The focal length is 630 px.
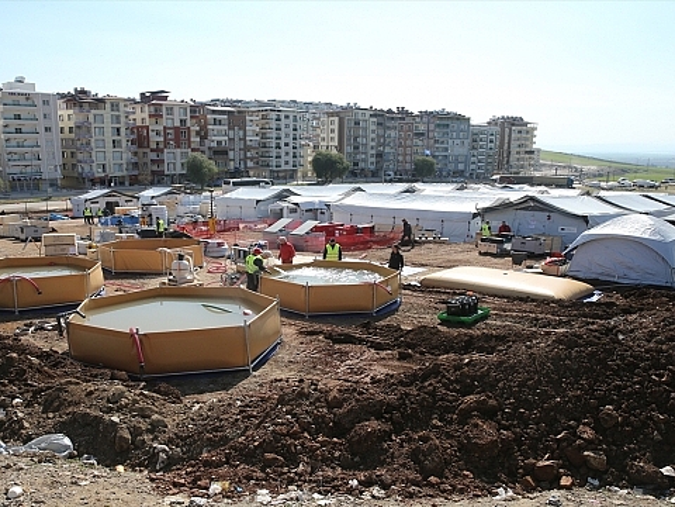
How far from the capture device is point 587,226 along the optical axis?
2985 cm

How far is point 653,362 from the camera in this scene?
952cm

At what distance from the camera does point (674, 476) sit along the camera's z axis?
7.49m

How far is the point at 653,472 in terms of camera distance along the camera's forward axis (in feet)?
24.3

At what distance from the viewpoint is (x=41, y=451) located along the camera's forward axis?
7.98 metres

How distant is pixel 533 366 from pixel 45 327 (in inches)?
442

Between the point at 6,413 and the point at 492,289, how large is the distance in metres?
13.3

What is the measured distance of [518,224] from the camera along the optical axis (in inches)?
1262

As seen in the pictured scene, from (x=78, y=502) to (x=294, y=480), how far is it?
2.37 m

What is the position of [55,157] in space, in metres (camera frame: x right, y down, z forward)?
(-35.71, -12.20, 78.95)

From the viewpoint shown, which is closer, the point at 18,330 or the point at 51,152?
the point at 18,330

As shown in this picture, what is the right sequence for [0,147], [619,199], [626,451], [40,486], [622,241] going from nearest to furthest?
[40,486], [626,451], [622,241], [619,199], [0,147]

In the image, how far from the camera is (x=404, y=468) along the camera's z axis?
300 inches

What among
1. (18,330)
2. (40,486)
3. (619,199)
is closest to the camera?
(40,486)

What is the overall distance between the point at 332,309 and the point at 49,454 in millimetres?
8856

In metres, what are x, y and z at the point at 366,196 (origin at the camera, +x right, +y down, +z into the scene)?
(1.82, -3.61, 40.03)

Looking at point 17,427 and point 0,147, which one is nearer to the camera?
point 17,427

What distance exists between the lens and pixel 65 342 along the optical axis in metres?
13.7

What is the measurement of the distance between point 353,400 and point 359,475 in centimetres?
132

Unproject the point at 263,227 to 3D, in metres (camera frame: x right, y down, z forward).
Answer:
(-4.35, -1.53, 37.00)

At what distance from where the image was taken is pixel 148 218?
38443mm

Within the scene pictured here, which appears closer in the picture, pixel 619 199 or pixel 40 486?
pixel 40 486

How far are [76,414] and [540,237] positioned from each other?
23237 mm
